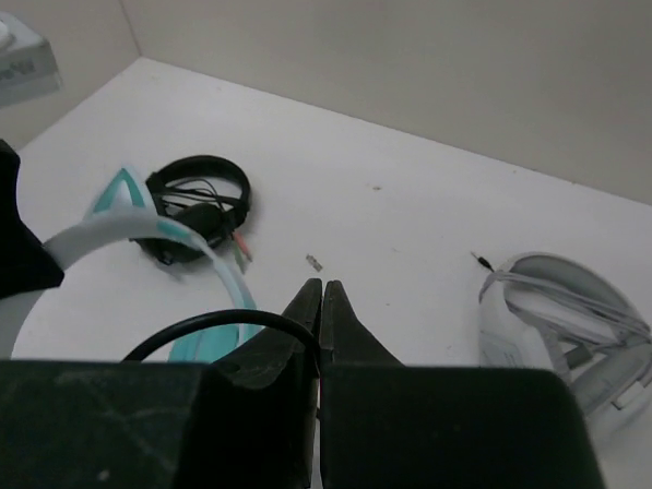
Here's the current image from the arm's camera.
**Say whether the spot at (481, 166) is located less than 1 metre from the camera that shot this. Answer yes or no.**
Yes.

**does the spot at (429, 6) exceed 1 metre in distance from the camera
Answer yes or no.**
No.

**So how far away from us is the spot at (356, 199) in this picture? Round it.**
0.65 metres.

